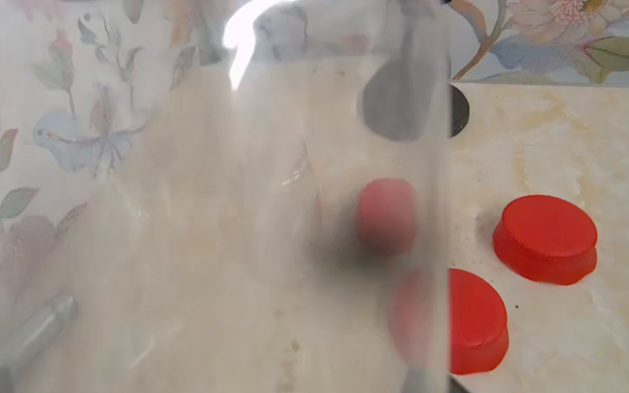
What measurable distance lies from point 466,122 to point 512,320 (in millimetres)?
238

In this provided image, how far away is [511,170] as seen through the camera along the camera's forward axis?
0.528 metres

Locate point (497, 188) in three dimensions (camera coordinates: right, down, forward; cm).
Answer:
(17.6, -1.2, 51.0)

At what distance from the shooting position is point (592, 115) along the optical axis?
57.3 centimetres

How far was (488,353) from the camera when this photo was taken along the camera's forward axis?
1.247ft

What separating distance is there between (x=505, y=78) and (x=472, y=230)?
0.315m

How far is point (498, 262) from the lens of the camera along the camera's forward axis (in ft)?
1.484

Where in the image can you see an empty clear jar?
(184, 200)

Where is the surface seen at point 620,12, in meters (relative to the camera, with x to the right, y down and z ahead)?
(0.355, -0.212, 0.616)

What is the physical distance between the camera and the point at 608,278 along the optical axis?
1.433 ft

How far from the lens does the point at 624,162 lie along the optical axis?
0.521 metres

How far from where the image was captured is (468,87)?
2.071 ft

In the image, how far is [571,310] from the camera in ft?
1.379
